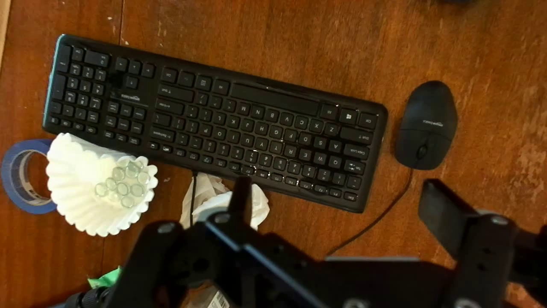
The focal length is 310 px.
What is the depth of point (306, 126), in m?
0.389
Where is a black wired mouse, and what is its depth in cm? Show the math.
Pixel: (427, 115)
Opposite edges: (414, 169), (442, 83)
Span in the image = √((442 − 414)² + (169 − 83)²) = 90 px
Real span ≈ 10.6 cm
Distance = focal length × real span ÷ span in the image = 310 × 10.6 ÷ 90 = 36.5 cm
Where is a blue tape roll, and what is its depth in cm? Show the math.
Pixel: (13, 184)
Opposite edges: (25, 141), (29, 213)
Span in the image = √((29 − 25)² + (213 − 141)²) = 72 px
Real span ≈ 10.6 cm
Distance = focal length × real span ÷ span in the image = 310 × 10.6 ÷ 72 = 45.6 cm
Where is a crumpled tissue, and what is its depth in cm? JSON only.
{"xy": [261, 207], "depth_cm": 41.5}
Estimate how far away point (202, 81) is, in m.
0.402
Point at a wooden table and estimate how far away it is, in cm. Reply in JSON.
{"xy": [298, 38], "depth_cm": 39.4}
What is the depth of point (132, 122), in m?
0.418
